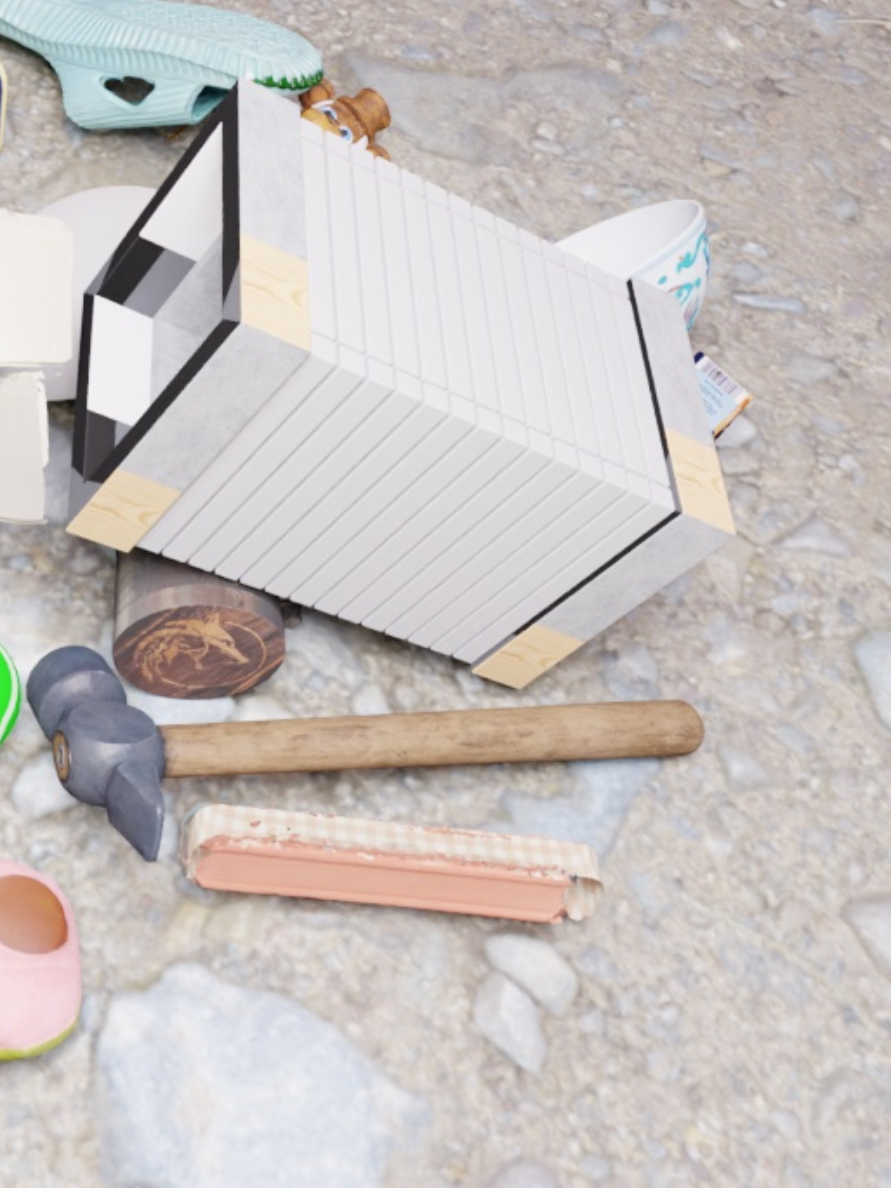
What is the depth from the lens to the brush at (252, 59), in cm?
102.0
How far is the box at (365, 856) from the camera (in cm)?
70.4
